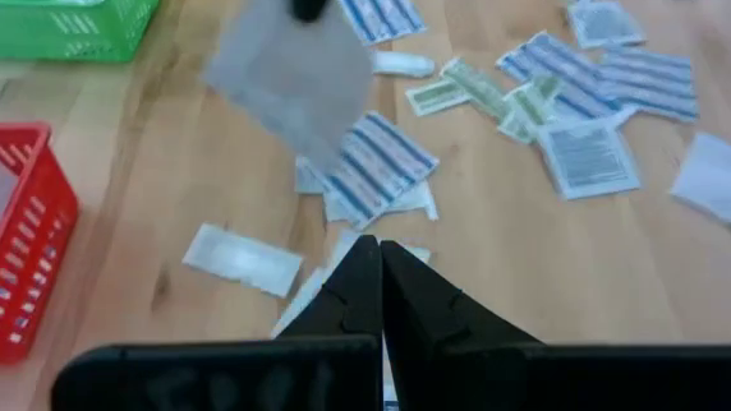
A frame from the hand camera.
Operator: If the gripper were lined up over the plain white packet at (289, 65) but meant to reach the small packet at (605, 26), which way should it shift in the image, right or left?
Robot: Right
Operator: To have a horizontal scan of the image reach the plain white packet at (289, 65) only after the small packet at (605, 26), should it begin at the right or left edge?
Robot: Right
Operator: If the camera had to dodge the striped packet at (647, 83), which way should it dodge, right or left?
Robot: Left
